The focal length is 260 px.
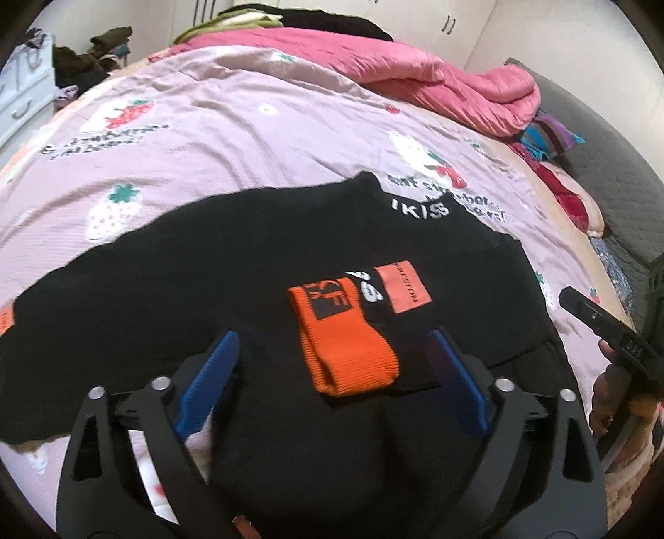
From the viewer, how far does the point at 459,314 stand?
0.699ft

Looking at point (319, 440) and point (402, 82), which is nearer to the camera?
point (319, 440)

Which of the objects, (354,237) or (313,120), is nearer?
(354,237)

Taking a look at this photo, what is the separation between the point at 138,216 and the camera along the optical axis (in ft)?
0.589

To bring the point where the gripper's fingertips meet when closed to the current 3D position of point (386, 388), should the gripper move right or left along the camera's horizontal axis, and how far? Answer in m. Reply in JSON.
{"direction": "right", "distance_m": 0.038}

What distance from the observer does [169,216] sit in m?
0.181

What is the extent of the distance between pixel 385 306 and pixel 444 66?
1035mm

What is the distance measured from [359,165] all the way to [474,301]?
223 millimetres

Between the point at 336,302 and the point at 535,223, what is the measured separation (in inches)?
20.03

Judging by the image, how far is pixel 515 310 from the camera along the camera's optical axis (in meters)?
0.240

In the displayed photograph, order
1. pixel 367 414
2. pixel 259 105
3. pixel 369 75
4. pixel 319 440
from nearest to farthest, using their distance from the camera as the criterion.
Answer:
pixel 319 440 < pixel 367 414 < pixel 259 105 < pixel 369 75

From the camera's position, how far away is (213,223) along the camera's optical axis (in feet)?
0.617

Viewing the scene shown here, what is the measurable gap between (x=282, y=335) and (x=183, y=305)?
0.215 feet

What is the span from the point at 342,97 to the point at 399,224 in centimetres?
42.2

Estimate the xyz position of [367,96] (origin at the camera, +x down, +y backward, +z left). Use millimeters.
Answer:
(-441, -567, -93)

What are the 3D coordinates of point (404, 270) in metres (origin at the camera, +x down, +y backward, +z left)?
(0.006, -0.227, -0.067)

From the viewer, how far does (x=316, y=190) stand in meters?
0.253

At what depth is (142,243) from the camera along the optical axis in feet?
0.524

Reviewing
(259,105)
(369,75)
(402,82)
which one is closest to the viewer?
(259,105)

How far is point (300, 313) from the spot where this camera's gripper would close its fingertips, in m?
0.041

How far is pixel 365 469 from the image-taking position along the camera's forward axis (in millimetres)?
118

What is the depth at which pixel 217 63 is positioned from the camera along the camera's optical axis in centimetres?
36.1

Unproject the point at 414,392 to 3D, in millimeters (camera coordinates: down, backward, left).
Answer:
(93, -163, -61)

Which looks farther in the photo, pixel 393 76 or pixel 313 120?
pixel 393 76

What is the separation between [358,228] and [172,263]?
0.540 feet

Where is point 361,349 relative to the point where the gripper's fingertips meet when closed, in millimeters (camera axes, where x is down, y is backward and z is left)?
(20, -25, -19)

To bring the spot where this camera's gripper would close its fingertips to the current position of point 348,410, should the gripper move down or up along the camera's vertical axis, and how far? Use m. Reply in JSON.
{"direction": "down", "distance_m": 0.058}
